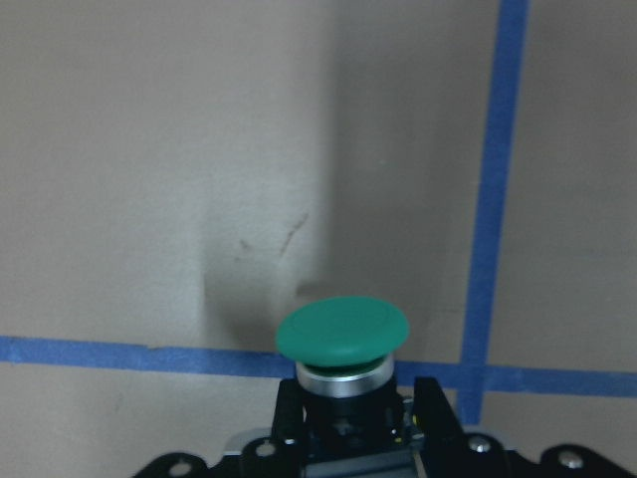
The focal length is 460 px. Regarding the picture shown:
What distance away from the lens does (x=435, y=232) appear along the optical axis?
166mm

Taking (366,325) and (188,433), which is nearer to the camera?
(366,325)

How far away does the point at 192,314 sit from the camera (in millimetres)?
169

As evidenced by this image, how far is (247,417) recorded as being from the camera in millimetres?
175

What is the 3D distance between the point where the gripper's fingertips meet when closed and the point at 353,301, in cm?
3.6

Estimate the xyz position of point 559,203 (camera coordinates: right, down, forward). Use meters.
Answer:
(0.085, -0.013, 0.165)

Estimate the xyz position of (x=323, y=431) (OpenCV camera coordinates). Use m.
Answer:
(0.001, 0.059, 0.142)

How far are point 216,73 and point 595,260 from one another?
0.150 metres

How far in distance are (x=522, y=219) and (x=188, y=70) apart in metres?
0.128

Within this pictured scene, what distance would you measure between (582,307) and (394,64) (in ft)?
0.366

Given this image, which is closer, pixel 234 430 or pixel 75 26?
pixel 75 26

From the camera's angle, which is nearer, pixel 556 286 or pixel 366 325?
pixel 366 325

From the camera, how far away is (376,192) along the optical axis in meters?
0.163

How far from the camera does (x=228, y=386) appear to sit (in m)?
0.173

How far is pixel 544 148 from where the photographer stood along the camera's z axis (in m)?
0.162

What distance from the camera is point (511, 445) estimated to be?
0.175 meters

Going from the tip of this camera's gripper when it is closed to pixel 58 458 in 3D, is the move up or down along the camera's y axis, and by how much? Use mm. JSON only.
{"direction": "down", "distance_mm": 26}

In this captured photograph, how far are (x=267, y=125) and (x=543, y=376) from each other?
0.453ft

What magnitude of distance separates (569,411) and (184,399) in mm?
147

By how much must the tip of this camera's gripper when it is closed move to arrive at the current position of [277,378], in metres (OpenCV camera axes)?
(-0.029, -0.006, 0.013)

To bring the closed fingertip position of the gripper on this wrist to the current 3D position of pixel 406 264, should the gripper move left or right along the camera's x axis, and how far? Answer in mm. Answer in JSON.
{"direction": "right", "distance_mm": 18}

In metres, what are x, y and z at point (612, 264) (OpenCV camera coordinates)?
(0.106, 0.009, 0.168)

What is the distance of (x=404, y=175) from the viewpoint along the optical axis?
16.3cm

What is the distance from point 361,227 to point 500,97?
0.214ft

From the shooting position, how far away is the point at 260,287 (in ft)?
0.551
